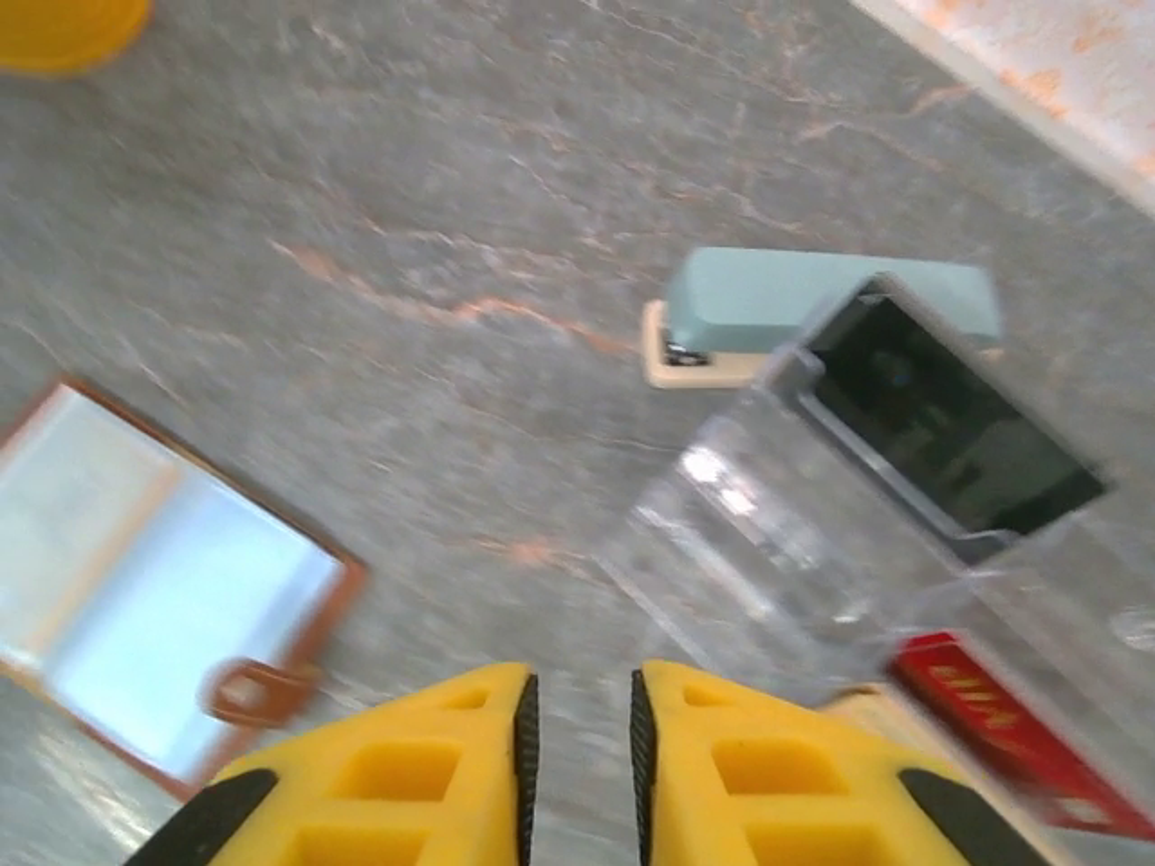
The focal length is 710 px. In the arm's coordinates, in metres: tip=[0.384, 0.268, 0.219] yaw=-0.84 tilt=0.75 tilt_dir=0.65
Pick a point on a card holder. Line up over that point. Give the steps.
Card holder: pixel (165, 578)
Going straight down, the gripper lands at: (552, 657)
Error right in the image ~ -0.152 m
Error up in the image ~ 0.030 m
Image right, in the arm's axes = (cos(yaw), sin(yaw)) = (cos(-0.84), sin(-0.84)) = (0.667, -0.745)
Image up, in the arm's axes = (-sin(yaw), cos(yaw)) = (0.745, 0.667)
Move = error right * image right + error up * image up = -0.152 * (0.667, -0.745) + 0.030 * (0.745, 0.667) = (-0.079, 0.133) m
Target = tip + move = (0.384, 0.268) + (-0.079, 0.133) = (0.305, 0.401) m
Distance to move = sqrt((-0.079)**2 + 0.133**2) = 0.155 m
Lined up already (within 0.02 m)? 0.155 >= 0.02, so no
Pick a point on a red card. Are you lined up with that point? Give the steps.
Red card: pixel (1011, 713)
Going straight down, the gripper lands at: (552, 657)
Error right in the image ~ 0.148 m
Error up in the image ~ -0.018 m
Image right, in the arm's axes = (cos(yaw), sin(yaw)) = (cos(-0.84), sin(-0.84)) = (0.667, -0.745)
Image up, in the arm's axes = (-sin(yaw), cos(yaw)) = (0.745, 0.667)
Move = error right * image right + error up * image up = 0.148 * (0.667, -0.745) + (-0.018) * (0.745, 0.667) = (0.085, -0.122) m
Target = tip + move = (0.384, 0.268) + (0.085, -0.122) = (0.469, 0.146) m
Distance to move = sqrt(0.085**2 + (-0.122)**2) = 0.149 m
Lined up (within 0.02 m)? 0.149 >= 0.02, so no
